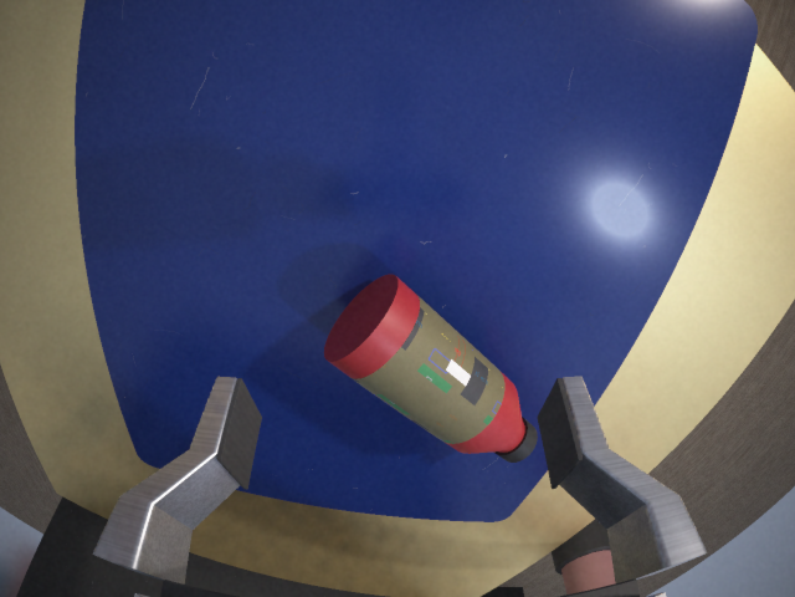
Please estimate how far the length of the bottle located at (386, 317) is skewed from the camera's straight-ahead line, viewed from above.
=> about 44°
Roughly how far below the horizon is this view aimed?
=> about 59°
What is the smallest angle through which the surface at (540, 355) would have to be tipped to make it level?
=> about 0°
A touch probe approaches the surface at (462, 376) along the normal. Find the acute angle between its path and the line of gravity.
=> about 48°
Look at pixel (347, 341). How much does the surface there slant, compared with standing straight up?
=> about 0°
